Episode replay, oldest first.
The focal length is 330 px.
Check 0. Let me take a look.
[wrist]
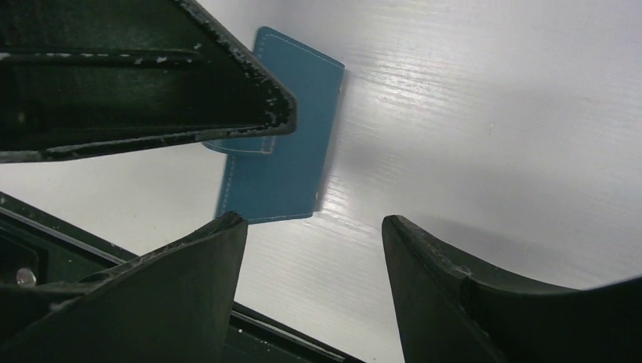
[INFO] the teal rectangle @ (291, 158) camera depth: 206 mm.
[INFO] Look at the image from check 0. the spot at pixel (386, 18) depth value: 209 mm.
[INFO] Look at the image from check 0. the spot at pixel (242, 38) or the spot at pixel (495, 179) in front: The spot at pixel (495, 179).
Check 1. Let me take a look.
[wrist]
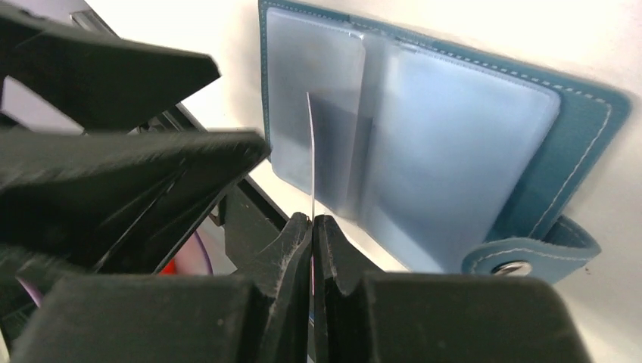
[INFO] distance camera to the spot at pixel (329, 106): 154 mm.
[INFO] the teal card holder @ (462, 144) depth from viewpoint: 110 mm.
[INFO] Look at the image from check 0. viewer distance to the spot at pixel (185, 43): 90 mm.
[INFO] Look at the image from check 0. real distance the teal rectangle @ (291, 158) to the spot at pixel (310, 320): 132 mm.
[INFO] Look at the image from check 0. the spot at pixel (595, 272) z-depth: 189 mm.
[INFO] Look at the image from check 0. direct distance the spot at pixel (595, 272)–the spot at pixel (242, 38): 276 mm.
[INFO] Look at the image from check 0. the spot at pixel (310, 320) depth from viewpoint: 254 mm.
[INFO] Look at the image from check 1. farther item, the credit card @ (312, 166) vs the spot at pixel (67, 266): The credit card @ (312, 166).
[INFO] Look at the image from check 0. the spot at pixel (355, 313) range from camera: 241 mm.
